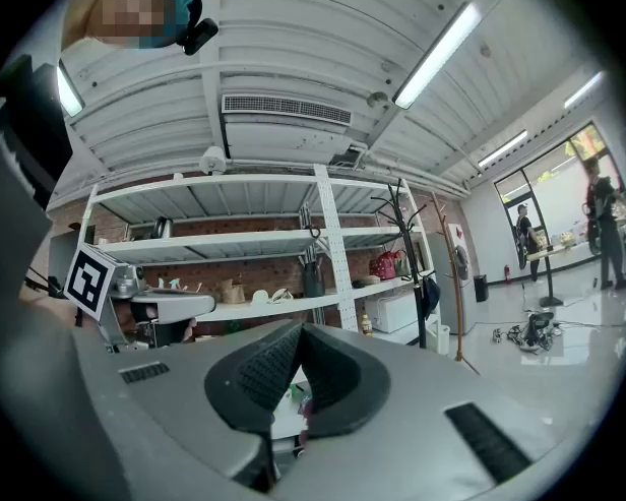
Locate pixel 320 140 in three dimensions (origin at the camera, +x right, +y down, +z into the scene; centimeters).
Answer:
(9.2, -118.7, 143.8)

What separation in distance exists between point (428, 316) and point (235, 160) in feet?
7.372

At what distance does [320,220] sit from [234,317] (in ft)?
4.354

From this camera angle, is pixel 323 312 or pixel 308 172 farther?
pixel 308 172

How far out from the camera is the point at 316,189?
1.217 meters

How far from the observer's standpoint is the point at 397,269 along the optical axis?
128.4 cm

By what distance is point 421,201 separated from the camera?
2.640 m

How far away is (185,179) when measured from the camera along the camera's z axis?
76.3 cm

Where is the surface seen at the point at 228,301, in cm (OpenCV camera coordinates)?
(-60.9, 37.1, 98.7)

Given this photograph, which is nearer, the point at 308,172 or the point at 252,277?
the point at 252,277

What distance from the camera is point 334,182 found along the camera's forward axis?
3.647 ft

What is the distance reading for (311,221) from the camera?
1.680 m

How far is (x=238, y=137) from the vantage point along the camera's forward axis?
3.926ft

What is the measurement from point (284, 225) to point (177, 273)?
3.901 ft

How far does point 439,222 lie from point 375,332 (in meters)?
2.925

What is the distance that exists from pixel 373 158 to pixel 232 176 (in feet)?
5.674

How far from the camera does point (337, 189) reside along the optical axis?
49.64 inches

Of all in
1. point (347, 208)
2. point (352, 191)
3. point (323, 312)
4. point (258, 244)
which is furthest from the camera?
point (347, 208)

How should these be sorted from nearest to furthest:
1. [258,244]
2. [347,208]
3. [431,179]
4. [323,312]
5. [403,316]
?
[258,244] → [403,316] → [323,312] → [347,208] → [431,179]

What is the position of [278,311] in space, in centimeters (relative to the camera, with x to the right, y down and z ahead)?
(-18.2, 33.1, 78.3)

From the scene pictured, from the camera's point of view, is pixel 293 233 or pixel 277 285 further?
pixel 277 285

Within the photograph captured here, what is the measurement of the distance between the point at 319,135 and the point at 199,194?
129.0cm

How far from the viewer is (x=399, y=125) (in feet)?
5.216
